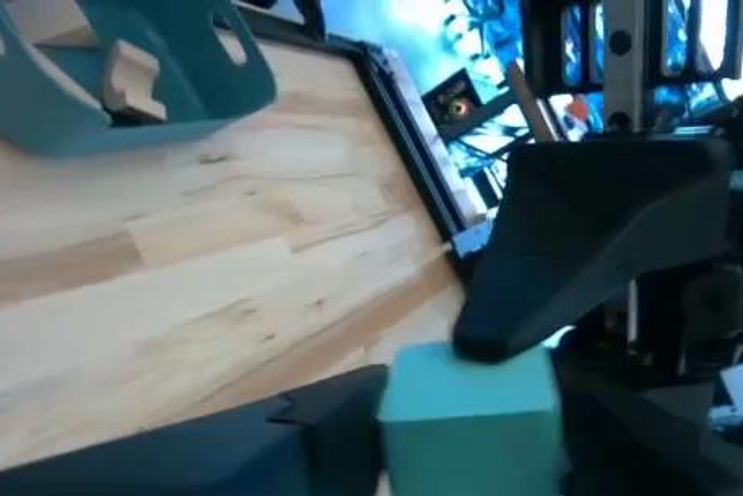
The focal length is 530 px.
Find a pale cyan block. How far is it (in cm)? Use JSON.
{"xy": [470, 417], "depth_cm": 9.1}
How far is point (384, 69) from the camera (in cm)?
80.4
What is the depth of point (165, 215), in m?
0.399
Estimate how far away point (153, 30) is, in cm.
45.1
